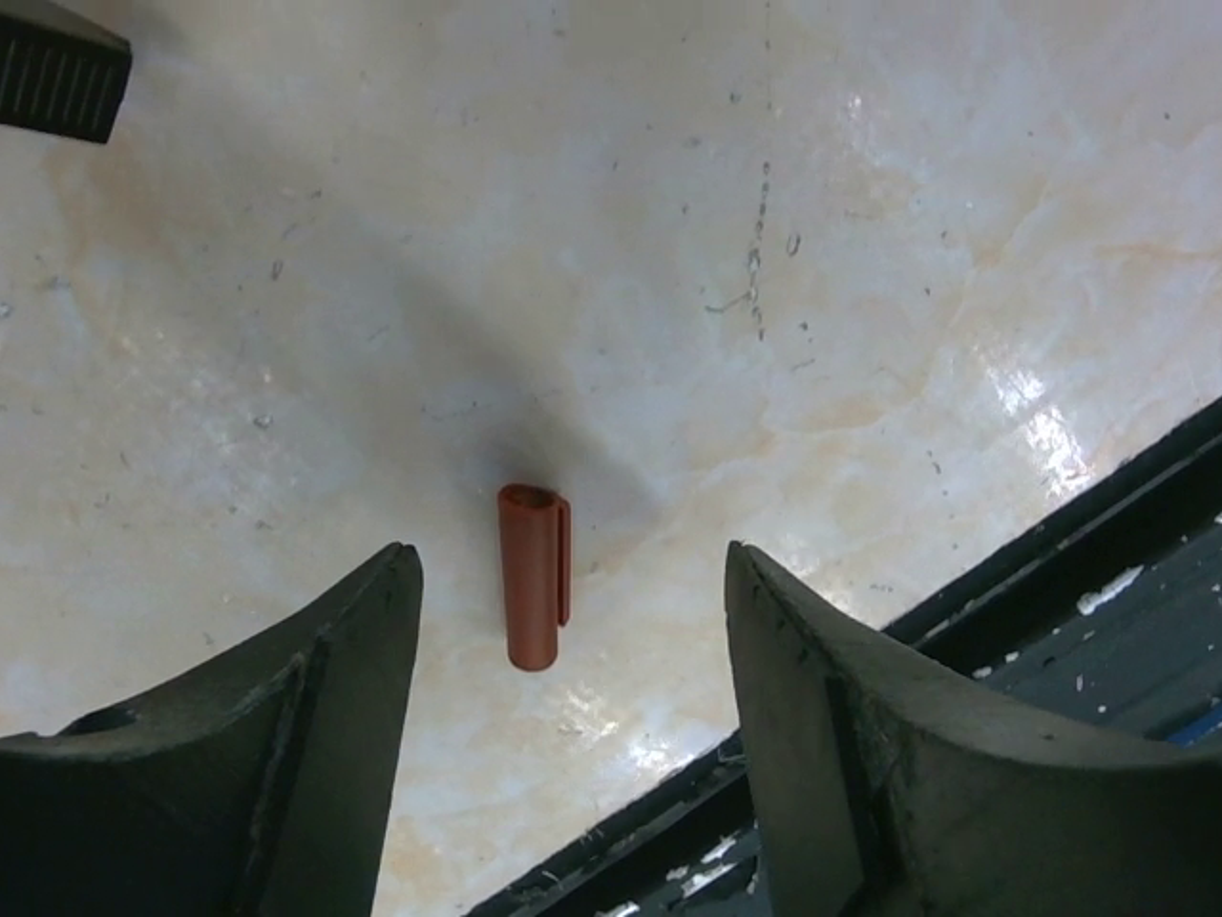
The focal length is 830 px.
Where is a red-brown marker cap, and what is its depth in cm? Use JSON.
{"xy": [533, 600], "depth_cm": 17.0}
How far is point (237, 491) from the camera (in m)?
0.16
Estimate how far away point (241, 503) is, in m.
0.16
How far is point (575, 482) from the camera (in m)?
0.17
